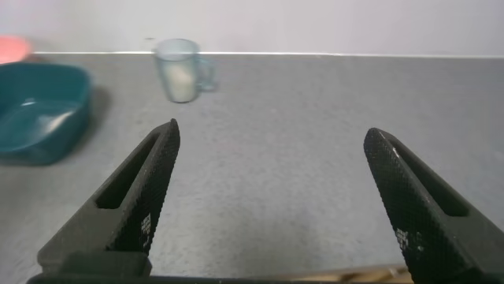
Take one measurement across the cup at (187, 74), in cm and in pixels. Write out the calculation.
Real size ~ 12.7 cm
Edges: (175, 38), (195, 98)
Size in pixels = sqrt((195 - 175)**2 + (98 - 38)**2) = 63 px
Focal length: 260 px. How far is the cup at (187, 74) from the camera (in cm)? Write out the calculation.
Distance = focal length * real size / size in pixels = 260 * 12.7 / 63 = 52.4 cm
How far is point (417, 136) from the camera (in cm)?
53.9
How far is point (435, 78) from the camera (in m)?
0.691
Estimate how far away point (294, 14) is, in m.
0.640
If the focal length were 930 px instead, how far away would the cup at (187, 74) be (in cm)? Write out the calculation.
Distance = focal length * real size / size in pixels = 930 * 12.7 / 63 = 187.5 cm
